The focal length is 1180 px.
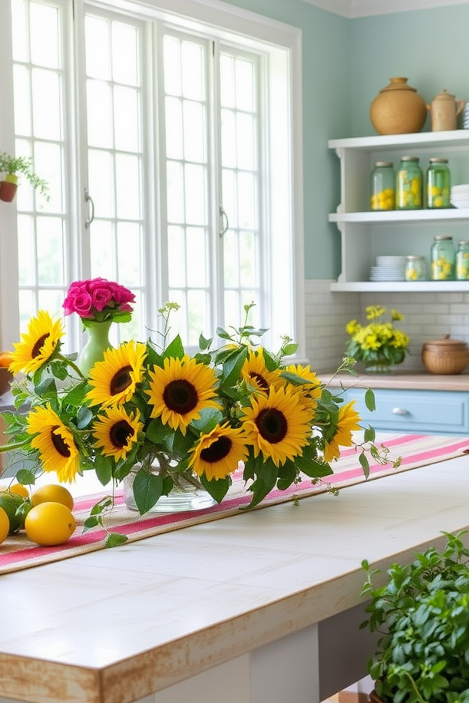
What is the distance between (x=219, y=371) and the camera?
5.91ft

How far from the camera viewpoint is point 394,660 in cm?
136

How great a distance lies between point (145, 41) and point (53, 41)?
0.55 metres

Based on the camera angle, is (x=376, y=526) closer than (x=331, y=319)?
Yes

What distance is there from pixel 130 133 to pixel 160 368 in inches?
136

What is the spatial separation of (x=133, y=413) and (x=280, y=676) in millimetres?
500

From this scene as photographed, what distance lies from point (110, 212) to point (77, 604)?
3.71 m

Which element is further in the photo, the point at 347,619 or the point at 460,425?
the point at 460,425

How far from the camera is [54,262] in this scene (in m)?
4.64

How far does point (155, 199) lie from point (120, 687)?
4.12m

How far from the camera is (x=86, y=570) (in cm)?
149

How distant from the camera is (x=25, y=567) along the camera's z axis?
1.51 metres

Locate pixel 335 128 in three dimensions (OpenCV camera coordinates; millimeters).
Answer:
(529, -1162, 6181)

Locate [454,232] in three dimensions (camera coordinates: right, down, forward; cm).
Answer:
(112, -61, 599)

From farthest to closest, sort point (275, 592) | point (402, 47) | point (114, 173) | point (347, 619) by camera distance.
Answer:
point (402, 47) → point (114, 173) → point (347, 619) → point (275, 592)

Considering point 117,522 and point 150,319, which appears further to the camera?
point 150,319

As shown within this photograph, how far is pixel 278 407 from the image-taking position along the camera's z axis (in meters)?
1.78

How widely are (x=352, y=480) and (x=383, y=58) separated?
4.36 m

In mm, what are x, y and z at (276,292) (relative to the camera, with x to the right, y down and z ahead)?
(210, -291, 5877)

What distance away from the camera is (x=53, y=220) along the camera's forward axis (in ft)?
15.3

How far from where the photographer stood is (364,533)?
1.70 m

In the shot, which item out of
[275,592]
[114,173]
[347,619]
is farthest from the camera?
[114,173]

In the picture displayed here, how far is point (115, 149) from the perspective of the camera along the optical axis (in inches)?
195
